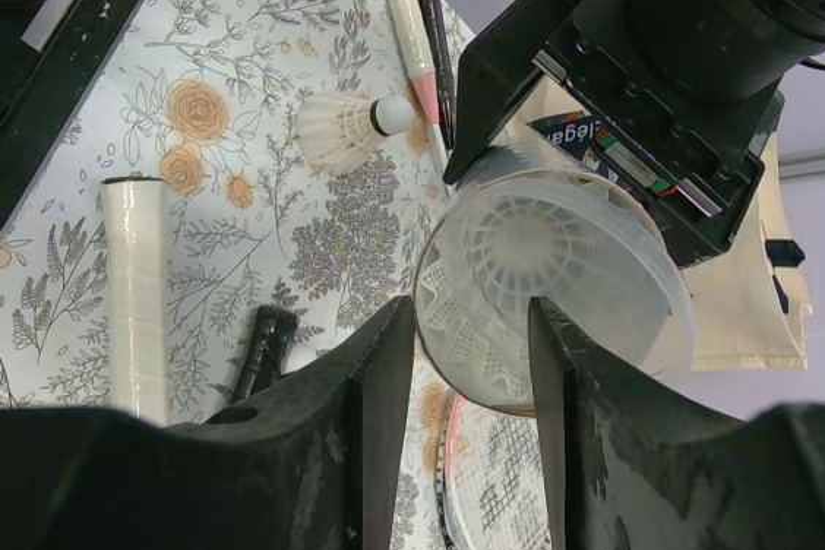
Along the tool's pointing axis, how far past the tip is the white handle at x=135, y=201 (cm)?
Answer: Approx. 11.6 centimeters
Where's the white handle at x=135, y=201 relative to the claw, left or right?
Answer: Left
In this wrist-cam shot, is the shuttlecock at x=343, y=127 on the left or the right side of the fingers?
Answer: Left
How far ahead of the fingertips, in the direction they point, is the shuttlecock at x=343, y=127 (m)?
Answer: Approx. 0.240 meters
